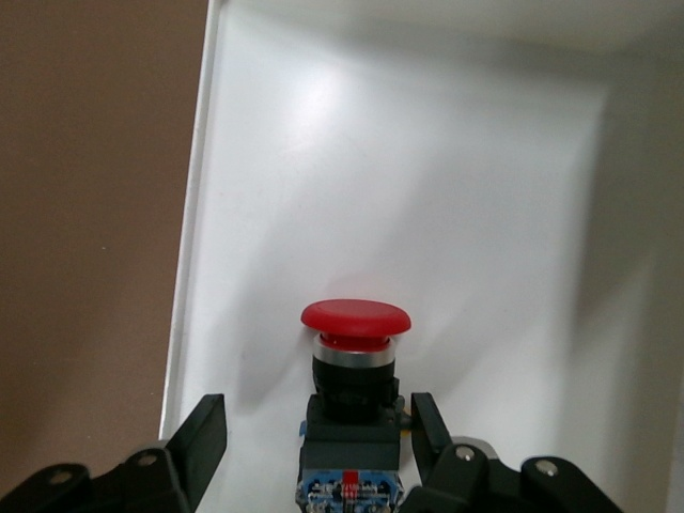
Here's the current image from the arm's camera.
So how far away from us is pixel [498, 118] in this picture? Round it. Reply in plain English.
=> I'd say 6 in.
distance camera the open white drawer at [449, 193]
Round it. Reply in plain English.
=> 6 in, roughly.
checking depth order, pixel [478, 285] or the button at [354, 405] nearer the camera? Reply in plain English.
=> Pretty sure it's the button at [354, 405].
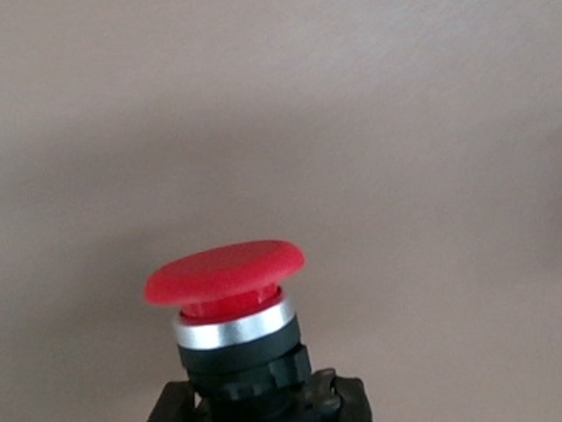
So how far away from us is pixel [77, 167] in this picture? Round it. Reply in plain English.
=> I'd say 12 in.
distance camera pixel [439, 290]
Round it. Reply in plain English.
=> 12 in, roughly.
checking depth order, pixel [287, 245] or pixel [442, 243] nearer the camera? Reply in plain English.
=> Pretty sure it's pixel [287, 245].
